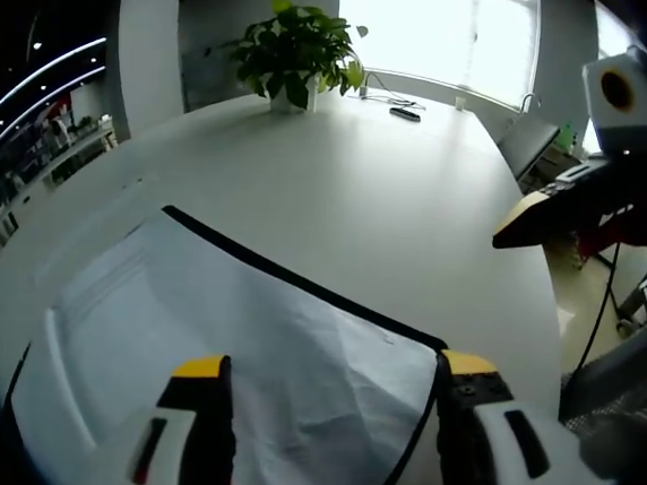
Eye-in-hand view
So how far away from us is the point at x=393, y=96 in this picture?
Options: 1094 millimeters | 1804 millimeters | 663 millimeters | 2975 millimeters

1094 millimeters

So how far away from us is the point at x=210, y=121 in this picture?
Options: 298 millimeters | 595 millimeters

595 millimeters

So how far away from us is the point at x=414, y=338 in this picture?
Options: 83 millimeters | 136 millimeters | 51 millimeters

136 millimeters

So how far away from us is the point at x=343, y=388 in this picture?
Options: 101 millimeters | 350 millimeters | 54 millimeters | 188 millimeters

101 millimeters

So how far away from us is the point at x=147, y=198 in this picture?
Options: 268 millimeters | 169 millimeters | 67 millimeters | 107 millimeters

268 millimeters

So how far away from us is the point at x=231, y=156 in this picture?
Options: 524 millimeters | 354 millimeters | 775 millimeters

354 millimeters

